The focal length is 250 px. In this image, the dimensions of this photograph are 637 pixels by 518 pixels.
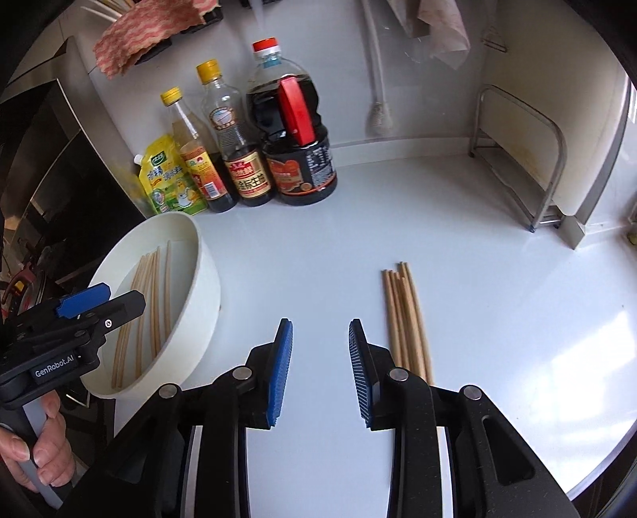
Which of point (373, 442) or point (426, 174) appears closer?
point (373, 442)

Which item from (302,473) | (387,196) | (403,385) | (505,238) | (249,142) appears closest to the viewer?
(403,385)

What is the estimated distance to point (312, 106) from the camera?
278 mm

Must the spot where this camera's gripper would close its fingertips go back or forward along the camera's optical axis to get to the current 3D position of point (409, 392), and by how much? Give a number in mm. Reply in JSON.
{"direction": "back", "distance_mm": 63}

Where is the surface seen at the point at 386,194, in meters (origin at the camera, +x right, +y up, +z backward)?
(0.103, 0.119, -0.358)

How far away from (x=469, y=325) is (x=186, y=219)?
0.383 meters

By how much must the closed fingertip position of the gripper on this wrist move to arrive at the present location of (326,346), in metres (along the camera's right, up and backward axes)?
(0.005, -0.041, -0.116)

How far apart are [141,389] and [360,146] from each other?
0.476 meters

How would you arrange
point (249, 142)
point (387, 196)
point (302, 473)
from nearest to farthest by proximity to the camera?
point (302, 473) → point (249, 142) → point (387, 196)

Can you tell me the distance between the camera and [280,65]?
0.226 metres

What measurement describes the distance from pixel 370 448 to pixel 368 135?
456mm

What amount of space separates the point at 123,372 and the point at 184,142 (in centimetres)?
35.4

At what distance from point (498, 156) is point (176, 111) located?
1.846 feet

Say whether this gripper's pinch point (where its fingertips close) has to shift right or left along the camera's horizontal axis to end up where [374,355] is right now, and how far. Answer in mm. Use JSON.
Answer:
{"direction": "right", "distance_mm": 20}

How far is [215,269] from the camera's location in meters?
0.293

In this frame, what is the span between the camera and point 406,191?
1.162 ft

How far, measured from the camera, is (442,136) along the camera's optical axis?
1.213 feet

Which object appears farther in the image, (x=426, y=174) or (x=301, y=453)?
(x=426, y=174)

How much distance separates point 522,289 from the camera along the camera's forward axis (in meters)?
0.225

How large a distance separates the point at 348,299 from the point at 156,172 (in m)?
0.431

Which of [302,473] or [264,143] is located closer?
[302,473]

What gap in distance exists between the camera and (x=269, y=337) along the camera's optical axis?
0.864 ft

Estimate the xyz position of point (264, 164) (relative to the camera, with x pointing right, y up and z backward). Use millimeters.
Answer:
(-88, 170, -356)

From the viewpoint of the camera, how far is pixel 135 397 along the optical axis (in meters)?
0.181

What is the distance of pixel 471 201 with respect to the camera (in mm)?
318

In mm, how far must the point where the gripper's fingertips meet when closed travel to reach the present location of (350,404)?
122

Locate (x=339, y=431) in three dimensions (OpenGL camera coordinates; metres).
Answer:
(0.018, -0.149, -0.193)
